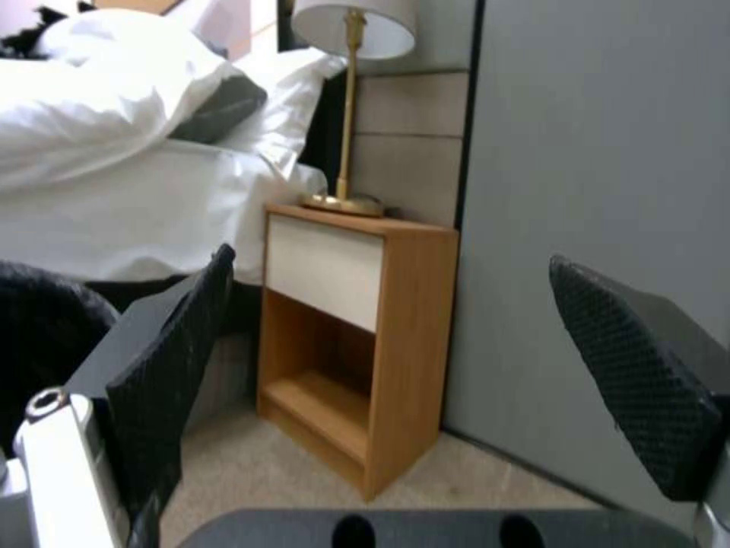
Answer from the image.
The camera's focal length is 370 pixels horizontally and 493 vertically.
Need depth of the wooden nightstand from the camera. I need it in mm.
735 millimetres

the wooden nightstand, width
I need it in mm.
467 millimetres

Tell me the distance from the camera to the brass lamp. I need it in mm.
921 millimetres

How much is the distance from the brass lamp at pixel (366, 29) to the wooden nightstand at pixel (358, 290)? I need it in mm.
516 millimetres

